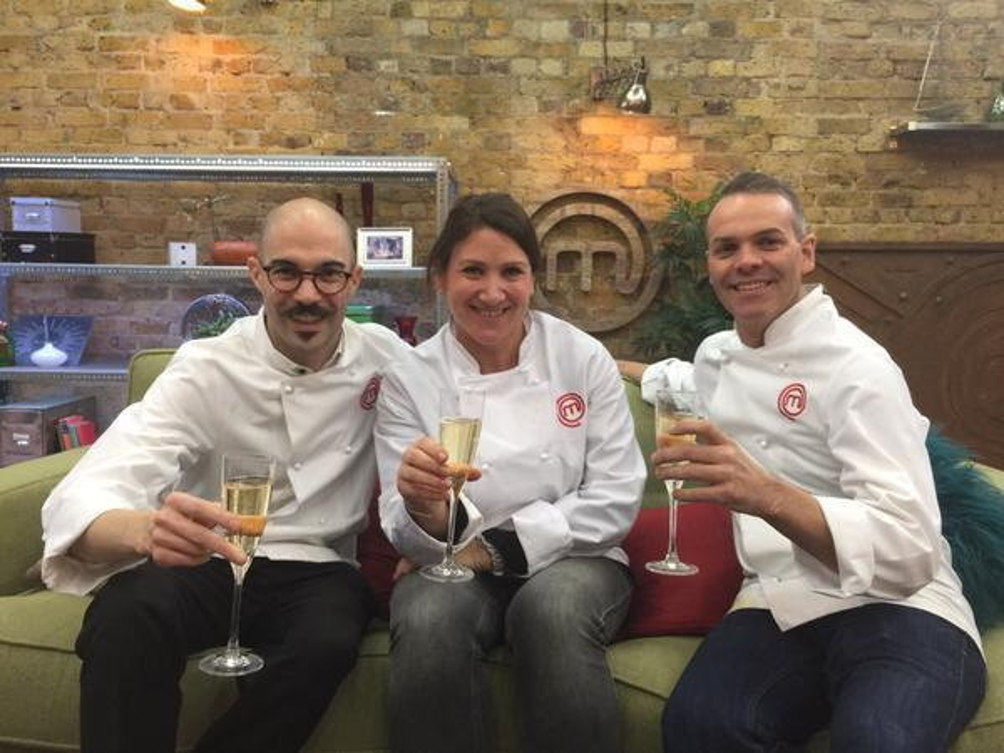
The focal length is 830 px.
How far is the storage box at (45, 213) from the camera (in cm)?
419.9
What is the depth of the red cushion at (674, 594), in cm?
190.1
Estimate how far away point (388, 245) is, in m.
4.12
